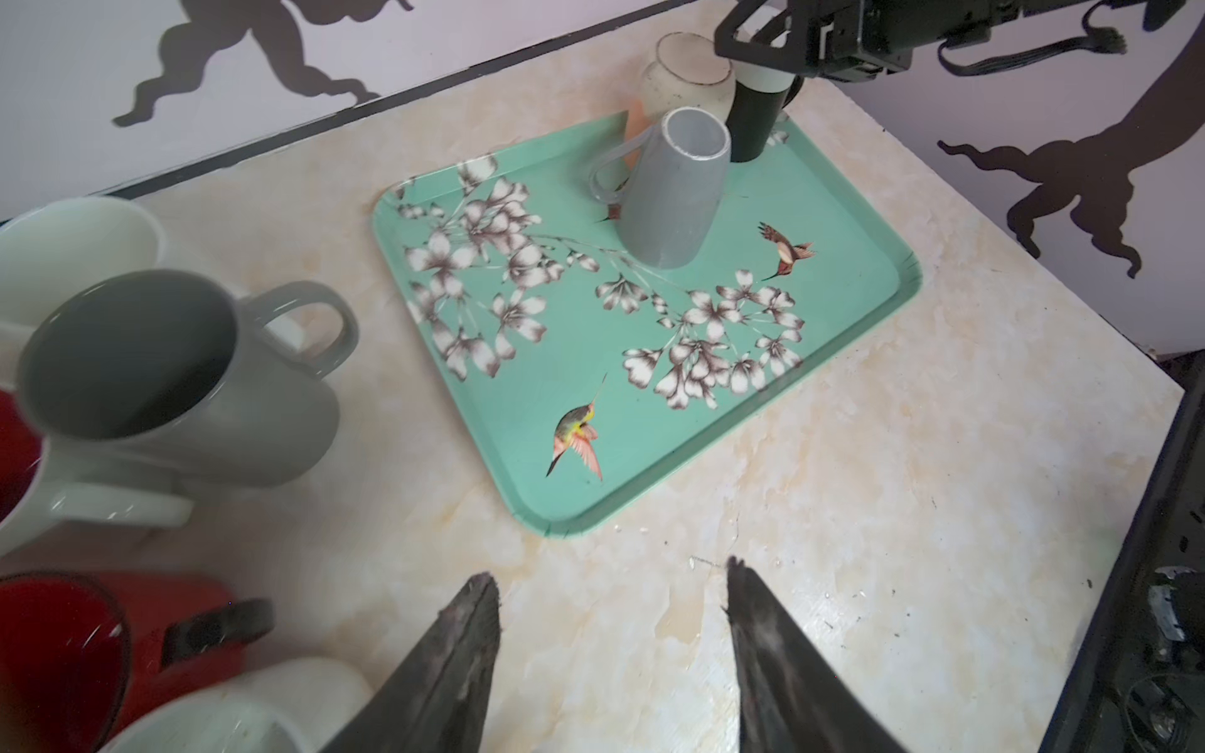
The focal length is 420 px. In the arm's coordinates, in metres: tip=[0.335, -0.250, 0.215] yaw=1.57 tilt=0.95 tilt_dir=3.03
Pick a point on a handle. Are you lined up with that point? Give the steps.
Handle: at (282, 299)
Going straight down, the gripper lands at: (561, 593)
Error right in the image: about -0.154 m
Error up in the image: about 0.125 m
Image right, in the arm's axes = (cos(yaw), sin(yaw)) = (cos(1.57), sin(1.57)) = (0.001, 1.000)
Image up, in the arm's axes = (-sin(yaw), cos(yaw)) = (-1.000, 0.001)
Move = error right * image right + error up * image up = -0.154 * (0.001, 1.000) + 0.125 * (-1.000, 0.001) = (-0.125, -0.154) m
Target = tip + move = (0.335, -0.250) + (-0.125, -0.154) = (0.210, -0.404) m
Distance to move = sqrt((-0.125)^2 + (-0.154)^2) = 0.198 m
Lined up (within 0.02 m)? 0.198 >= 0.02, so no
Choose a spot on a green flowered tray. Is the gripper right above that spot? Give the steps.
Green flowered tray: at (541, 312)
Going straight down, the gripper lands at: (561, 593)
Error right in the image: about -0.026 m
Error up in the image: about 0.194 m
Image right, in the arm's axes = (cos(yaw), sin(yaw)) = (cos(1.57), sin(1.57)) = (0.001, 1.000)
Image up, in the arm's axes = (-sin(yaw), cos(yaw)) = (-1.000, 0.001)
Move = error right * image right + error up * image up = -0.026 * (0.001, 1.000) + 0.194 * (-1.000, 0.001) = (-0.194, -0.026) m
Target = tip + move = (0.335, -0.250) + (-0.194, -0.026) = (0.141, -0.276) m
Distance to move = sqrt((-0.194)^2 + (-0.026)^2) = 0.196 m
Lined up (within 0.02 m)? 0.196 >= 0.02, so no
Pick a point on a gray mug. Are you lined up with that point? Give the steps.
Gray mug: at (157, 374)
Going straight down, the gripper lands at: (561, 593)
Error right in the image: about -0.222 m
Error up in the image: about 0.096 m
Image right, in the arm's axes = (cos(yaw), sin(yaw)) = (cos(1.57), sin(1.57)) = (0.001, 1.000)
Image up, in the arm's axes = (-sin(yaw), cos(yaw)) = (-1.000, 0.001)
Move = error right * image right + error up * image up = -0.222 * (0.001, 1.000) + 0.096 * (-1.000, 0.001) = (-0.096, -0.222) m
Target = tip + move = (0.335, -0.250) + (-0.096, -0.222) = (0.239, -0.472) m
Distance to move = sqrt((-0.096)^2 + (-0.222)^2) = 0.242 m
Lined up (within 0.02 m)? 0.242 >= 0.02, so no
